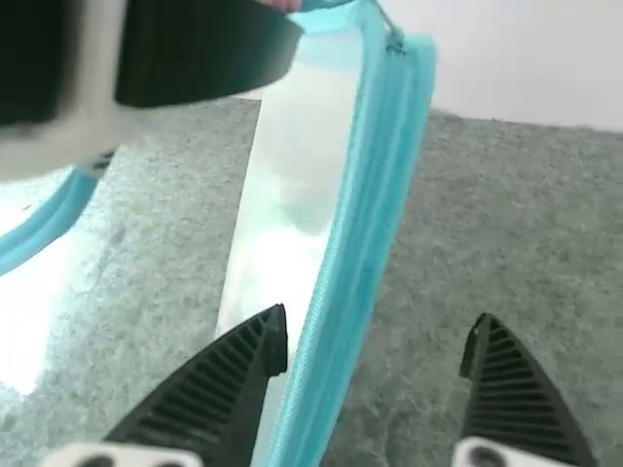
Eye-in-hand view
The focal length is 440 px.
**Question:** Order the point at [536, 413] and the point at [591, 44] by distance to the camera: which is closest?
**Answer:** point at [536, 413]

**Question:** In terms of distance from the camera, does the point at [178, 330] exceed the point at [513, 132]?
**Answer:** no

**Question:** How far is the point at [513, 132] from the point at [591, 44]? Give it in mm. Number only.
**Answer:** 84

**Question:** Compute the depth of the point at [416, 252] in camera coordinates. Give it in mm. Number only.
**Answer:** 320

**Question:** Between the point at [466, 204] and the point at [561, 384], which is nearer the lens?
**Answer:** point at [561, 384]

